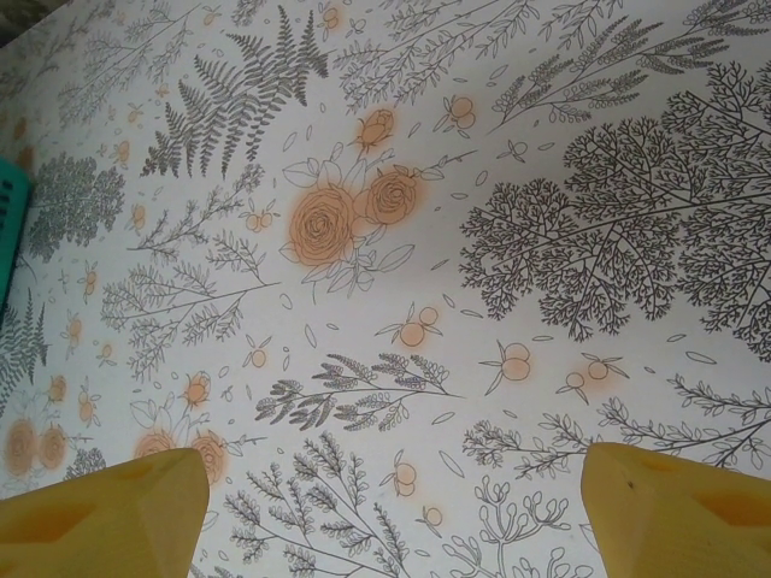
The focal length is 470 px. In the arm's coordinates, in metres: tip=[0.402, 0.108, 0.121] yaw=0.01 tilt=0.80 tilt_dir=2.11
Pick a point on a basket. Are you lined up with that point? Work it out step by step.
Basket: at (15, 183)
Going straight down, the gripper lands at: (517, 432)
Error right in the image: about -0.384 m
Error up in the image: about 0.191 m
Image right, in the arm's axes = (cos(yaw), sin(yaw)) = (cos(0.01), sin(0.01)) = (1.000, 0.010)
Image up, in the arm's axes = (-sin(yaw), cos(yaw)) = (-0.010, 1.000)
Move = error right * image right + error up * image up = -0.384 * (1.000, 0.010) + 0.191 * (-0.010, 1.000) = (-0.386, 0.187) m
Goal = tip + move = (0.402, 0.108) + (-0.386, 0.187) = (0.016, 0.295) m
Length of the move = sqrt((-0.386)^2 + 0.187^2) = 0.429 m
Lined up (within 0.02 m)? 0.429 >= 0.02, so no
